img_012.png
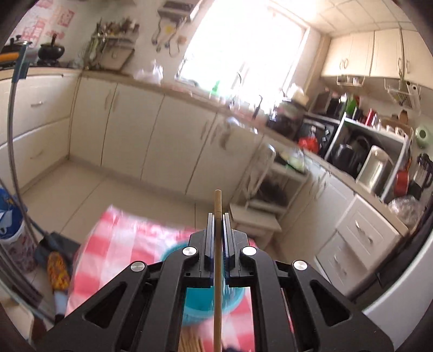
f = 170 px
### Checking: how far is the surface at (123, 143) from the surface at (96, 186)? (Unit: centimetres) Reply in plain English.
Around 38.3 cm, point to point.

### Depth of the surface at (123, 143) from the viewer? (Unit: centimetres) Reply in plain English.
Depth: 106.2 cm.

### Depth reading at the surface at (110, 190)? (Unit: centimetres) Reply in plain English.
About 104.5 cm from the camera.

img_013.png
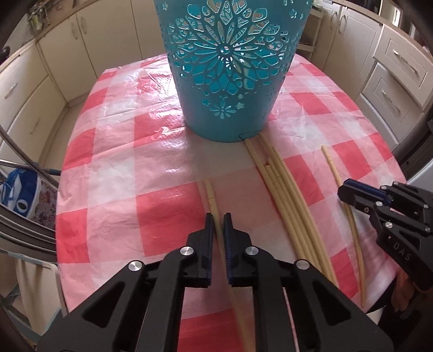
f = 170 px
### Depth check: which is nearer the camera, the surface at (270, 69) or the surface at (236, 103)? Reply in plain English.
the surface at (270, 69)

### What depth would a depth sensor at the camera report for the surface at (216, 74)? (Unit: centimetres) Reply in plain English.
The surface at (216, 74) sits about 9.8 cm away.

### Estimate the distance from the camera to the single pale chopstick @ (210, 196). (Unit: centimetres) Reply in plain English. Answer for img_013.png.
Depth: 13.9 cm.

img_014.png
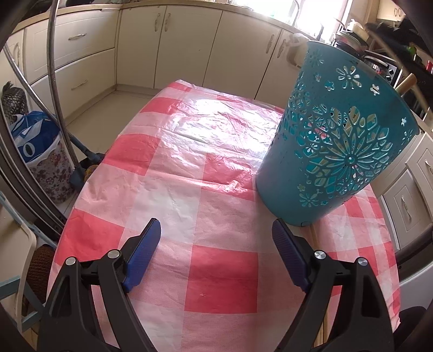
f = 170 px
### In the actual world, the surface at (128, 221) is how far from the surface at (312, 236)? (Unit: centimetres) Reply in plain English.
Roughly 18.7 cm in a straight line.

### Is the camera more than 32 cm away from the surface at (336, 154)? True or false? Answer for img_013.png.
false

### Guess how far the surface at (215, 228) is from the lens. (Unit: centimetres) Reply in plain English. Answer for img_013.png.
12.6 cm.

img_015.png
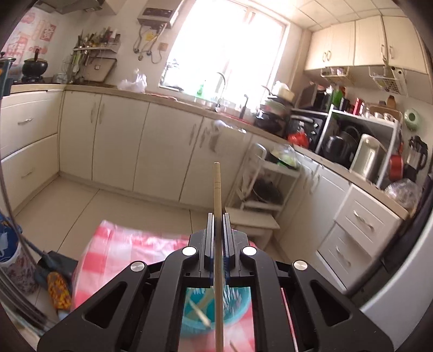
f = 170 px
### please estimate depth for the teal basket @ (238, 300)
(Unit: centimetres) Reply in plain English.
Around 19.1 cm.

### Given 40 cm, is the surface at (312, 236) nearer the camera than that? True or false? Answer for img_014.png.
true

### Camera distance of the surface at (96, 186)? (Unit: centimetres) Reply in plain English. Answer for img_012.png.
I'd estimate 100.7 cm.

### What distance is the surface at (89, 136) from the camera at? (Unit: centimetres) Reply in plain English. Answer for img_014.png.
That's 73.4 cm.

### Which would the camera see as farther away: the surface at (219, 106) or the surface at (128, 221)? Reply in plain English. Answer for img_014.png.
The surface at (219, 106) is the farther one.

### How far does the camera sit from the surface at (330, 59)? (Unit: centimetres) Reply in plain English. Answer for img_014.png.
I'd say 6.6 cm.

